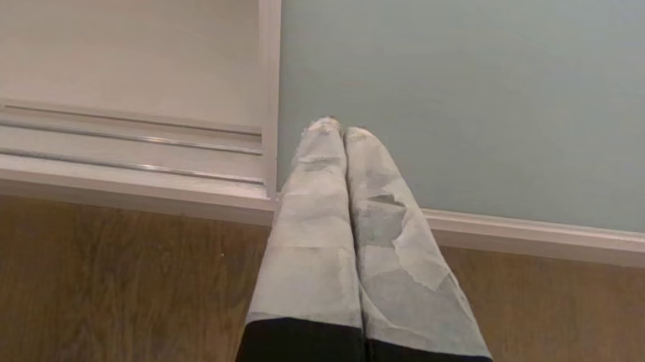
Q1. How far into the scene is the door at pixel column 546, row 36, counting from the camera in centimeters? Return JSON.
A1. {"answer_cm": 39.8}

Q2. which is nearer, the spot at pixel column 517, row 302 or the spot at pixel column 361, row 31
Return JSON.
A2. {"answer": "spot at pixel column 361, row 31"}

Q3. Please estimate how far the spot at pixel column 173, row 271 lies from the door at pixel column 546, row 36. Use centimeters. Return JSON.
A3. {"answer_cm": 52.6}

Q4. Need the farther of the spot at pixel column 23, row 256 and the spot at pixel column 373, row 62 from the camera. Return JSON.
A4. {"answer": "spot at pixel column 23, row 256"}

Q5. Taking depth into account, what's the distance between the spot at pixel column 9, row 320 and the spot at pixel column 243, row 155 in centimeters? Return JSON.
A5. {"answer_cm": 36.3}

Q6. how far away is the spot at pixel column 9, row 320 from the camera in this shot
Use centimeters. Return JSON.
A6. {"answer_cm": 66.1}

